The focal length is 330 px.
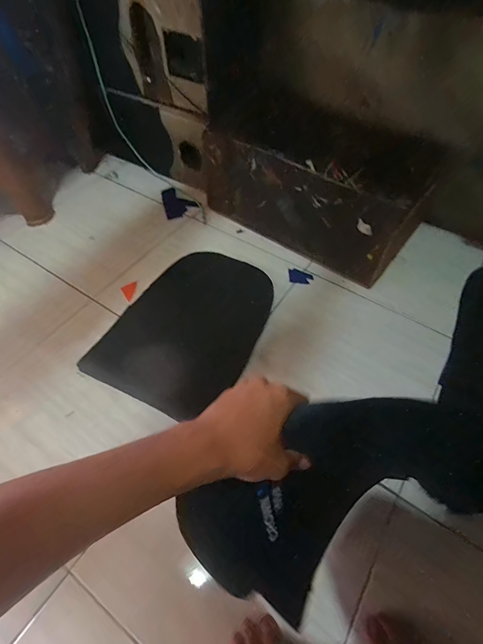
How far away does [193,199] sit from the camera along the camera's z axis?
1.090 m

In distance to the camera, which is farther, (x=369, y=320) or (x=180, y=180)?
(x=180, y=180)

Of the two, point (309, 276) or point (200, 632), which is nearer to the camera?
point (200, 632)

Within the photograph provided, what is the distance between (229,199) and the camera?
1.013 m

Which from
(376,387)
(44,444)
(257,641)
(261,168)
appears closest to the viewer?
(257,641)

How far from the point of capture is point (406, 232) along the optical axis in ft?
2.364

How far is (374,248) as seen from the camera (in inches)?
30.90

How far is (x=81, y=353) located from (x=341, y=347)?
0.604 meters

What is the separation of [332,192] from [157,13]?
0.598 metres

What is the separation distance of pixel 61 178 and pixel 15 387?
756 mm

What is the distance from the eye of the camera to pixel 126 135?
1.066 metres

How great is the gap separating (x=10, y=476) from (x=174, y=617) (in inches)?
14.77

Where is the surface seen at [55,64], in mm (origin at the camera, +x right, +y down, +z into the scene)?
(-538, -748, 962)

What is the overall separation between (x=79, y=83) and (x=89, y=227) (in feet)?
1.434

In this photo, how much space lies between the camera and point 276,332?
80.3cm

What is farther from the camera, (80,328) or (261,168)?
(261,168)

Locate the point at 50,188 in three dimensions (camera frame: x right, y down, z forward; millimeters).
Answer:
(-615, -430, 1066)

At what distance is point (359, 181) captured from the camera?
69.1 cm

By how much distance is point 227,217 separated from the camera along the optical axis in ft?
3.348

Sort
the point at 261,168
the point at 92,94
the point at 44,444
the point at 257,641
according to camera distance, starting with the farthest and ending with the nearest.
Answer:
the point at 92,94 > the point at 261,168 > the point at 44,444 > the point at 257,641

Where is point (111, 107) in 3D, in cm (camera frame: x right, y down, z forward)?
(-40.1, -66.0, 102.0)

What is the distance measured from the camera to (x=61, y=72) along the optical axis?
976mm

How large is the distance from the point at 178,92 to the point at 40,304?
0.669m
